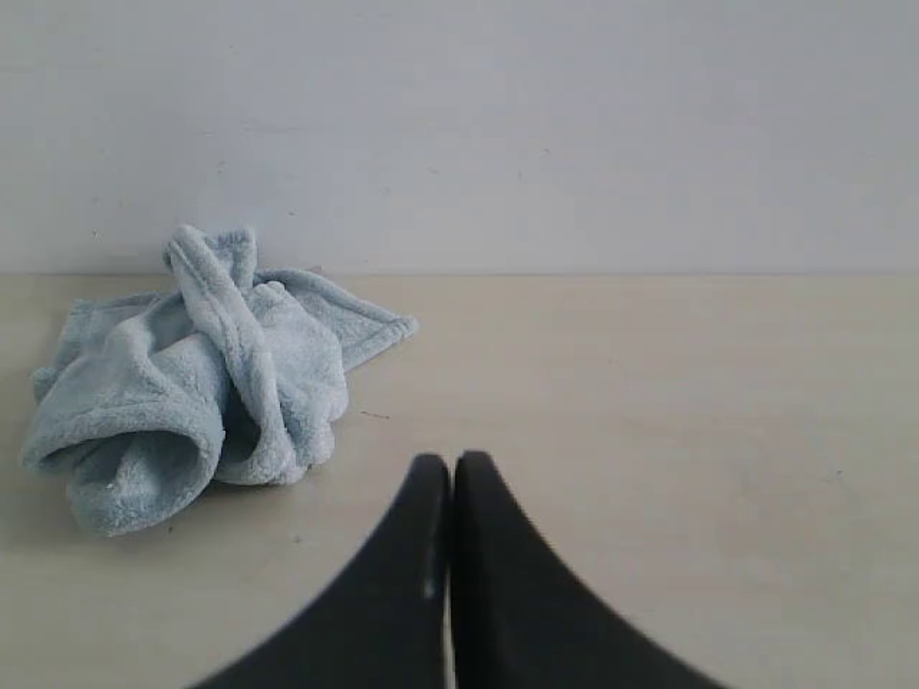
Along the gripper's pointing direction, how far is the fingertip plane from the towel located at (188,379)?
The towel located at (188,379) is 24.8 centimeters ahead.
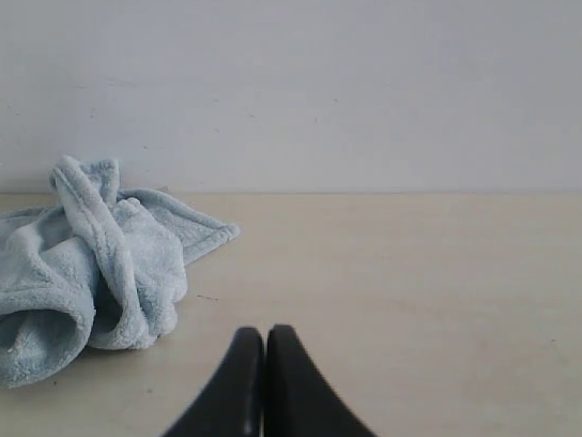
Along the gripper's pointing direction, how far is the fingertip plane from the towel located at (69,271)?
The towel located at (69,271) is 24.8 centimeters ahead.
